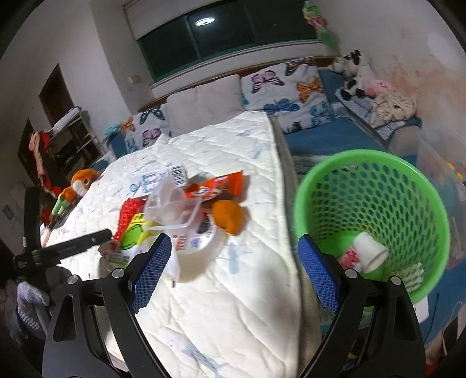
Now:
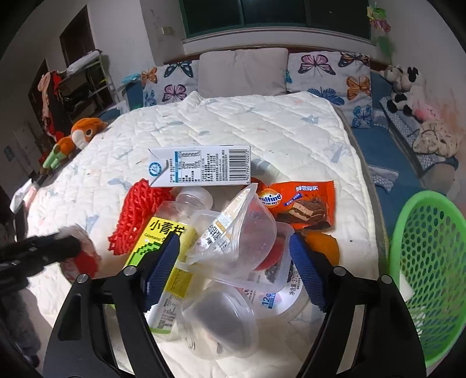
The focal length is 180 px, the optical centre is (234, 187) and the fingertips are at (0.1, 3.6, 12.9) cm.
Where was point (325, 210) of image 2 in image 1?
[230, 187]
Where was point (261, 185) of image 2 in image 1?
[197, 186]
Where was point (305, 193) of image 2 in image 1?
[219, 181]
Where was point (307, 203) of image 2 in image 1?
[219, 186]
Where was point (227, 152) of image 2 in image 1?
[170, 169]
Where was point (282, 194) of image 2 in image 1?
[209, 187]
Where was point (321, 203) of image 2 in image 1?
[228, 184]
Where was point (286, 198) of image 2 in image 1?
[210, 188]
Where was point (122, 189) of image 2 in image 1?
[119, 212]
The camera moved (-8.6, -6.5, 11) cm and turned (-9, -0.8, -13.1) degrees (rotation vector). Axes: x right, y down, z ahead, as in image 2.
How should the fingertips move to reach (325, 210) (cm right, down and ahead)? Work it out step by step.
Match in image 1: (230, 187)
Lens distortion: too large to triangulate
Depth by eye ~ 15.4 cm
Right of the camera ~ 8.6 cm
Down from the camera ~ 2.2 cm
Offset = (right, down, depth) - fingertips = (8.6, 2.2, 15.4) - (0.1, 3.6, 12.9) = (8.5, -1.4, 2.5) cm
Between the fingers? no
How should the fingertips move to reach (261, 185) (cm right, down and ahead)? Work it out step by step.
Match in image 1: (197, 186)
Lens distortion: small
With the camera's turn undone = (197, 186) rotated by (9, 0.8, 13.1) degrees = (203, 149)
Shift in x = 203 - 261 = -58 px
Pixels from centre = 203 - 234 = -31 px
Depth = (focal length * move right - pixels from centre * move ahead) / shift = (180 * (-8.6) - (-31) * 11) / (-58) = (-1548 - (-341)) / (-58) = -1207 / (-58) = 20.8 cm
Right of the camera = (x - centre x) * depth / focal length = (261 - 234) * 20.8 / 180 = 3.1 cm
Down from the camera = (y - centre y) * depth / focal length = (185 - 187) * 20.8 / 180 = -0.2 cm
Offset = (right, down, depth) - fingertips = (3.1, -0.2, 20.8) - (0.1, 3.6, 12.9) = (3.0, -3.8, 7.9) cm
Between the fingers? no
